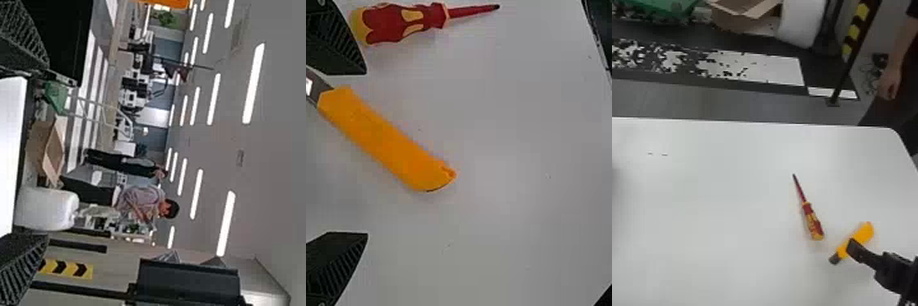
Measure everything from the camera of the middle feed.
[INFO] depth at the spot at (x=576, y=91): 41.2 centimetres
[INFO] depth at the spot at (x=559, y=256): 34.0 centimetres
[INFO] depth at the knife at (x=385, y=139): 22.7 centimetres
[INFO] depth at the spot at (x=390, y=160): 22.8 centimetres
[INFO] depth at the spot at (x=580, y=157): 39.3 centimetres
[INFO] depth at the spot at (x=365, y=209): 23.0 centimetres
